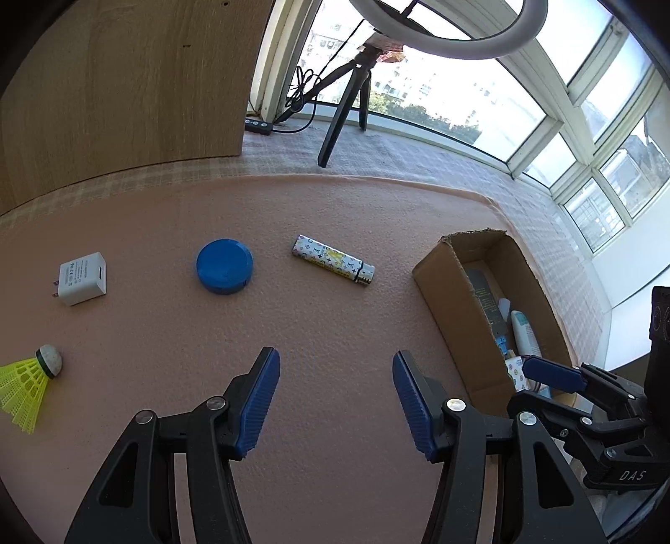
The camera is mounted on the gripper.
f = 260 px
[INFO] measured depth of the round blue case at x=225, y=266: 19.8 cm
[INFO] depth to point x=280, y=325: 20.5 cm
[INFO] depth separation point x=307, y=367 to the cardboard box at x=440, y=289: 5.1 cm
[INFO] the patterned lighter at x=333, y=260 vs point x=465, y=218 closest: the patterned lighter at x=333, y=260
[INFO] the black tripod at x=348, y=96 observed depth: 28.5 cm
[INFO] camera depth of point x=185, y=152: 25.1 cm
[INFO] range point x=185, y=152 to the round blue case at x=225, y=266: 18.8 cm
